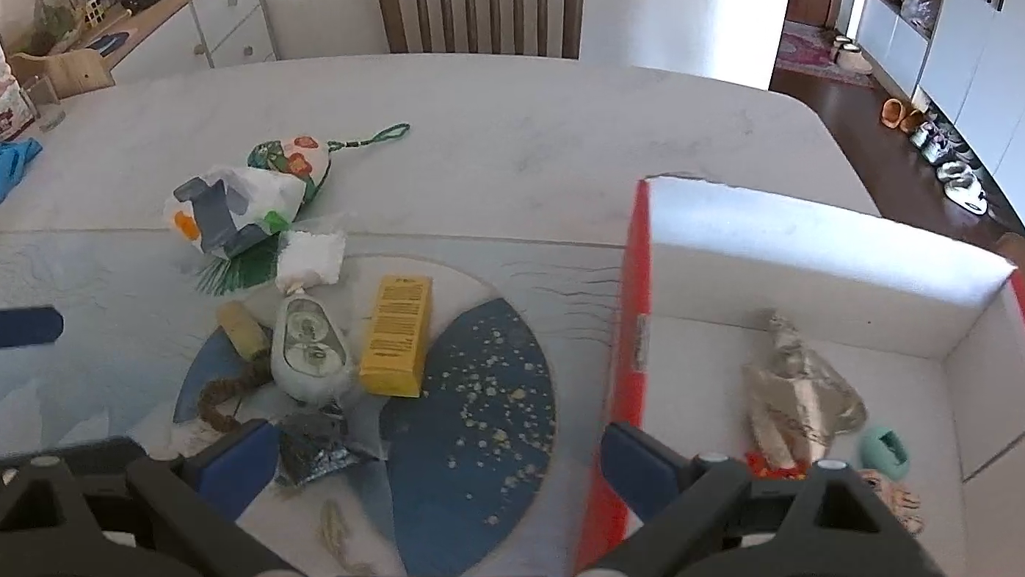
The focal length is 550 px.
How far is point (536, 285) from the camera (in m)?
0.37
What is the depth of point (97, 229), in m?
0.47
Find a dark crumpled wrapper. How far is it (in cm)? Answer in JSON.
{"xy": [315, 445], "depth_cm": 27.6}
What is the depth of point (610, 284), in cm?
36.6
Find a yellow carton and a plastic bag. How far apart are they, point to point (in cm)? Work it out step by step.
Yellow carton: pixel (396, 335), depth ≈ 31.7 cm
Plastic bag: pixel (263, 199), depth ≈ 36.7 cm
Gap in the image plane ≈ 13.5 cm
Depth gap = 36.7 - 31.7 = 5.0 cm
Total distance = √(gap in the image plane² + depth gap²) = √(13.5² + 5.0²) = 14.4 cm
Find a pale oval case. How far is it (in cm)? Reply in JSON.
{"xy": [309, 346], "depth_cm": 32.7}
